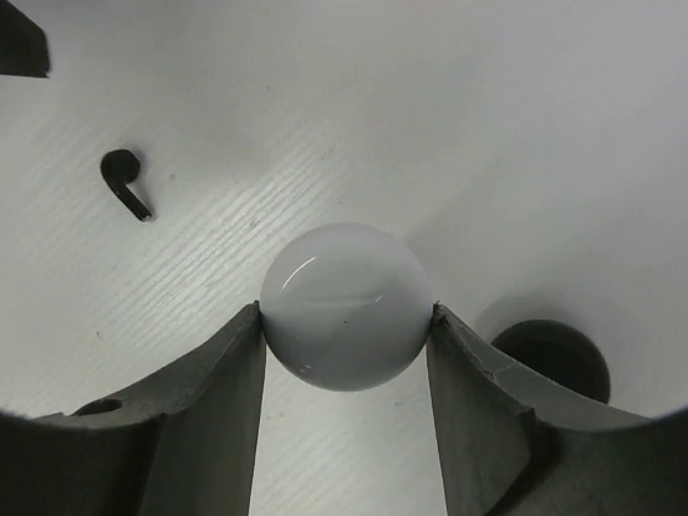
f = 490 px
1. How far into the scene is the point at (330, 474), counting from the camera? (Unit: m) Format: JSON
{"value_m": 0.212}
2. So how far away from us is the point at (376, 313) in this picture? (Unit: m) Format: JSON
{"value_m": 0.128}
3. The point at (49, 512) is how far from the camera? (Unit: m) Format: JSON
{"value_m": 0.045}
4. How far does the camera sit from the point at (513, 435)? (Unit: m) Format: JSON
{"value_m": 0.065}
